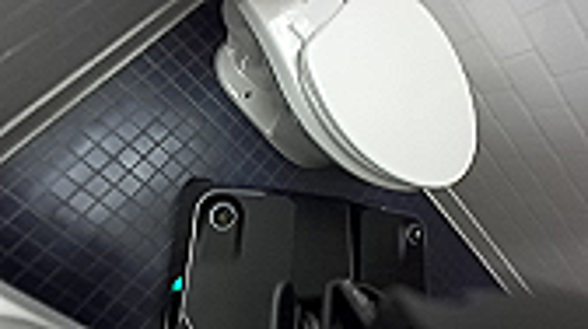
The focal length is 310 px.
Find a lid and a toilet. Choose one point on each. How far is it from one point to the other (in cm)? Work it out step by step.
Lid: pixel (383, 75), depth ≈ 61.3 cm
Toilet: pixel (341, 78), depth ≈ 58.5 cm
Gap across the image ≈ 8.8 cm
Depth gap = 61.3 - 58.5 = 2.8 cm
Distance = √(gap across the image² + depth gap²) = √(8.8² + 2.8²) = 9.2 cm
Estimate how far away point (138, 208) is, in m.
0.87
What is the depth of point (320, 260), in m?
0.79
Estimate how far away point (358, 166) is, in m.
0.64
